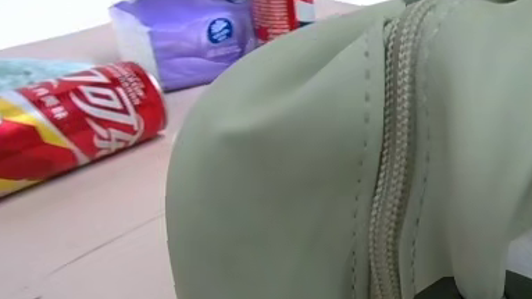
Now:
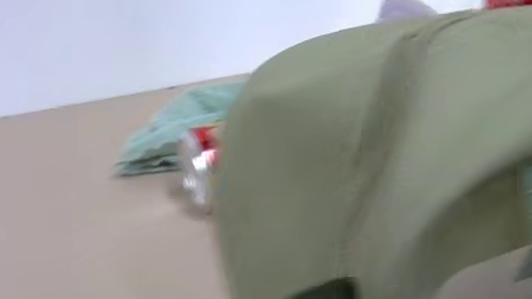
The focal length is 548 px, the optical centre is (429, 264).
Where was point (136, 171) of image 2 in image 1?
out of view
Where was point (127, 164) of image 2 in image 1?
out of view
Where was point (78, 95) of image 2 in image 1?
out of view
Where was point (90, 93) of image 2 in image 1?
out of view
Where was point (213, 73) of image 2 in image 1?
out of view
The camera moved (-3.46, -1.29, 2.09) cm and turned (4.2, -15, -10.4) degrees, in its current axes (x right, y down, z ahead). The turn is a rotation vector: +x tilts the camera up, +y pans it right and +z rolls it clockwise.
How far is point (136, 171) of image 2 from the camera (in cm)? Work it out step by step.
In image 1: out of view, so can't triangulate
Estimated depth ≈ 38.6 cm
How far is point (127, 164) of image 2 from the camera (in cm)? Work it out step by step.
In image 1: out of view, so can't triangulate
Estimated depth ≈ 38.2 cm
